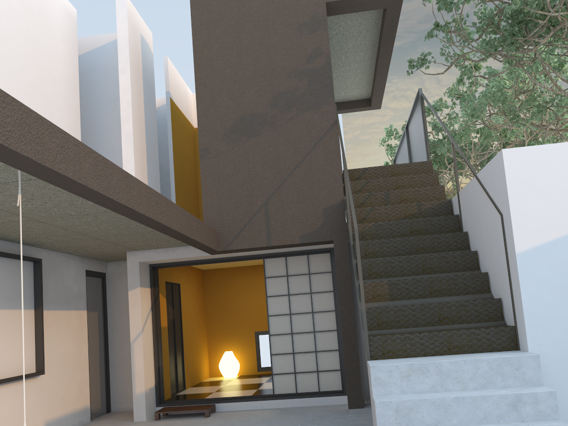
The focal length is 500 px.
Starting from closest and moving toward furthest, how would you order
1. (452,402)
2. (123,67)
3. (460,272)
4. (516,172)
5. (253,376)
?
1. (452,402)
2. (516,172)
3. (460,272)
4. (123,67)
5. (253,376)

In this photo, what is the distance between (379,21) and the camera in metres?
7.37

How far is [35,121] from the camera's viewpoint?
2.52 m

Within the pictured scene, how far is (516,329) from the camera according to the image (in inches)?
145

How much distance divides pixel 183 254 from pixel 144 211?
268cm

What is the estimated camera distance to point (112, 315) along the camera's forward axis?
7229 mm

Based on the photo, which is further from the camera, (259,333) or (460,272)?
(259,333)

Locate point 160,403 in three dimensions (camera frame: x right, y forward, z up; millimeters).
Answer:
(-1674, 6533, -2576)

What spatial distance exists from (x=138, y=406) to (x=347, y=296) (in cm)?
301

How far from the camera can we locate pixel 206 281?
376 inches

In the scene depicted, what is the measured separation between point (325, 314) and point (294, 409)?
4.24ft

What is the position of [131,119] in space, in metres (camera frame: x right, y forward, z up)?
(-2.07, 6.89, 1.27)

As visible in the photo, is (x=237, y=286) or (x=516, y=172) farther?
(x=237, y=286)

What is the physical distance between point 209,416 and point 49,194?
3702 mm

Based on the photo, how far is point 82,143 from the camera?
2982 millimetres

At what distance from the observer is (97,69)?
802 cm

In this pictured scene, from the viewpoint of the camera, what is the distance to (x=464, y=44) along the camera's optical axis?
22.7 ft

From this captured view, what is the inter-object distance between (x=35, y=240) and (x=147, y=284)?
5.89 ft

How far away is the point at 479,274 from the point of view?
4304 mm

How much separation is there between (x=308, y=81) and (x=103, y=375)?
193 inches

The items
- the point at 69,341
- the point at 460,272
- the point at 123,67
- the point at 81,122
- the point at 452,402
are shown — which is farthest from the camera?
the point at 81,122

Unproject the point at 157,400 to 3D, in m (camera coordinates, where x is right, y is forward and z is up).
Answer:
(-1.70, 6.47, -2.52)

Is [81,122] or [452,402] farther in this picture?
[81,122]
